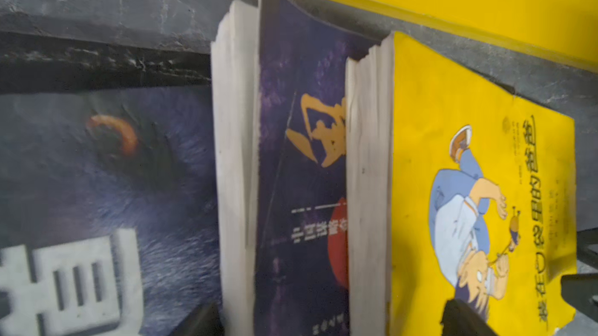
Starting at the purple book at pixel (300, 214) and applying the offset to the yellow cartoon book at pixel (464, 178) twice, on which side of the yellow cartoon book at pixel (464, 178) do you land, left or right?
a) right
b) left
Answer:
a) right
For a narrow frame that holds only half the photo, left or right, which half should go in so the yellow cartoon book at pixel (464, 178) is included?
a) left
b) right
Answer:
b) right
